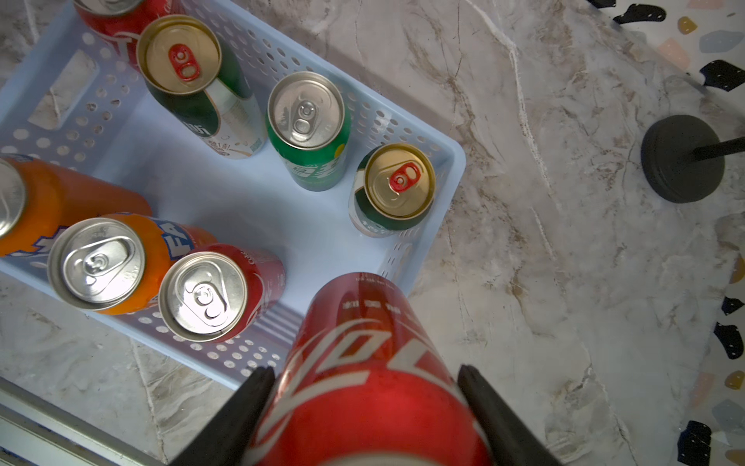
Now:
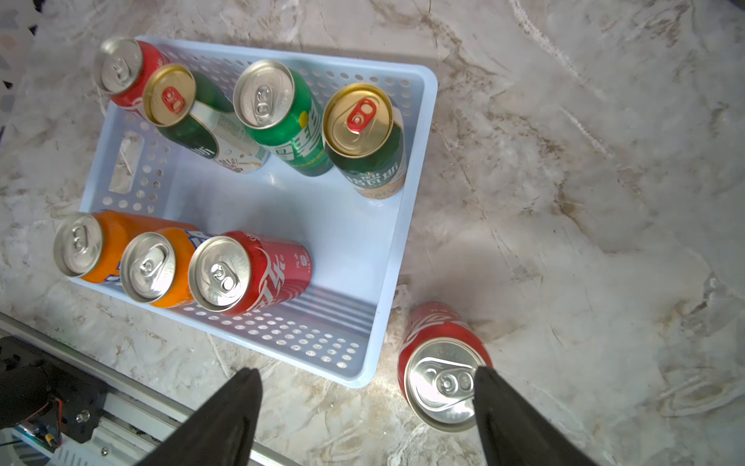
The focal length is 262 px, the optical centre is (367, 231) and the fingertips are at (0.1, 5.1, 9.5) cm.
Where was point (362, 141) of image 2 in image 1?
[398, 202]
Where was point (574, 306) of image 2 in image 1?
[502, 372]
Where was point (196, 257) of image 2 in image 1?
[177, 270]
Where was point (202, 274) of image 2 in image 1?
[178, 290]
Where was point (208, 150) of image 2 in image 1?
[205, 130]
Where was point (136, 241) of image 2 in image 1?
[86, 223]
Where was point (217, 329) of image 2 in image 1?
[166, 345]
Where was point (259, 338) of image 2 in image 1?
[219, 363]
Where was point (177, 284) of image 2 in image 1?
[137, 293]
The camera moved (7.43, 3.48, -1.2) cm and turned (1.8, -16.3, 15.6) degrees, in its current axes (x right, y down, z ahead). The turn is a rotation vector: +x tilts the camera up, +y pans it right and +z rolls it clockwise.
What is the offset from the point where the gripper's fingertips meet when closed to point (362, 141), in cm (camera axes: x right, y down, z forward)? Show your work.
Match in image 1: (398, 202)
Lens distortion: small
With the camera's turn undone = (398, 202) rotated by (-1.8, 16.3, -15.6) degrees = (468, 190)
Disparity in x = 468 - 362 = 106 px
Pixels from centre = 468 - 367 = 101 px
Depth = (focal length * move right - pixels from centre * move ahead) / disparity = (262 * 7.43 - 101 * (-1.2)) / 106 = (1946.66 - (-121.2)) / 106 = 2067.86 / 106 = 19.5 cm
Right of the camera ~ -0.4 cm
Down from the camera ~ -6.3 cm
Offset = (right, down, depth) - fingertips = (-0.4, -6.3, 19.5) - (0.1, 5.1, 9.5) = (-0.5, -11.4, 10.0) cm
Between the fingers? no
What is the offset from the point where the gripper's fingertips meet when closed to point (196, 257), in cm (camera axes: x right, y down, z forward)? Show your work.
Match in image 1: (177, 270)
Lens distortion: small
With the camera's turn undone = (177, 270) rotated by (-1.8, 16.3, -15.6) degrees = (287, 307)
Disparity in x = 287 - 196 = 91 px
Pixels from centre = 287 - 367 = -80 px
Depth = (focal length * move right - pixels from centre * move ahead) / disparity = (262 * 7.43 - (-80) * (-1.2)) / 91 = (1946.66 - 96) / 91 = 1850.66 / 91 = 20.3 cm
Right of the camera = (x - centre x) * depth / focal length = (196 - 367) * 20.3 / 262 = -13.2 cm
Down from the camera = (y - centre y) * depth / focal length = (257 - 231) * 20.3 / 262 = 2.0 cm
Offset = (right, down, depth) - fingertips = (-13.2, 2.0, 20.3) - (0.1, 5.1, 9.5) = (-13.3, -3.1, 10.8) cm
Between the fingers? no
